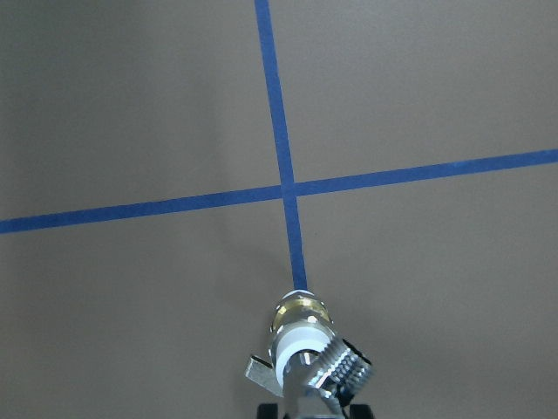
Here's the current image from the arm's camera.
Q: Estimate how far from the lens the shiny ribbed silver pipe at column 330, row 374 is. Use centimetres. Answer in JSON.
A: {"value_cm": 15.7}
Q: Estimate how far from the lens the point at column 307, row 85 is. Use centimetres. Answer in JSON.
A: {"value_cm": 29.4}
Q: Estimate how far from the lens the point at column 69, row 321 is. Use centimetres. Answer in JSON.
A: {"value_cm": 30.3}
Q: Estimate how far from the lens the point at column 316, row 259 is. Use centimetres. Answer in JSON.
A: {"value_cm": 30.1}
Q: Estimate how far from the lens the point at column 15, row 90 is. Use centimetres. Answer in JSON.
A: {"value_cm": 29.3}
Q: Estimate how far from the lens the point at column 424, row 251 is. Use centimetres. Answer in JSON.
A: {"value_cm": 30.1}
